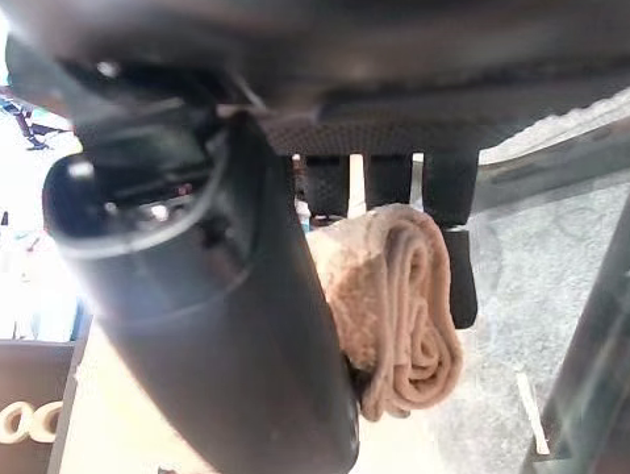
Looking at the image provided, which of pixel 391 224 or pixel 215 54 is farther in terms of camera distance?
pixel 391 224

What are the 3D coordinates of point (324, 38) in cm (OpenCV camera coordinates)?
(0.1, -2.3, 4.7)

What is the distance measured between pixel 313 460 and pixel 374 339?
27mm

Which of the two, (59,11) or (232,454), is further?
(232,454)

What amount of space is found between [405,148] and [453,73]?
26 mm

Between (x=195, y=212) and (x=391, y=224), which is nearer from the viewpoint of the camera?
(x=195, y=212)

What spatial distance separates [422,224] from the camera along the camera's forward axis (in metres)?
0.08

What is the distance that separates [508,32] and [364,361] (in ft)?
0.20

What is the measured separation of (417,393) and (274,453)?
32 mm

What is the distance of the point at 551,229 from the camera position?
25.74 inches

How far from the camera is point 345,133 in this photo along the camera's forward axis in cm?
7.4

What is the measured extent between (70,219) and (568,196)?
741 millimetres

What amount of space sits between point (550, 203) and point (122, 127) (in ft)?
2.47

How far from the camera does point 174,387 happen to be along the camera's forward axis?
0.209 feet

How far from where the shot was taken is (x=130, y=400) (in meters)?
0.11

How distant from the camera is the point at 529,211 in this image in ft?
2.31

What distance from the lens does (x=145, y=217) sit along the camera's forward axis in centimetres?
5.5

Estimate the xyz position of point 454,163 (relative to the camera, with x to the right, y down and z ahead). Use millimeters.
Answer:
(40, -21, 111)

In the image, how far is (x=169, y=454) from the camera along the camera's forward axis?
0.12 meters

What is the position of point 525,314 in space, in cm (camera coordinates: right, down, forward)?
(37.7, 13.7, 67.0)

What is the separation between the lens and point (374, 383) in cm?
8.0
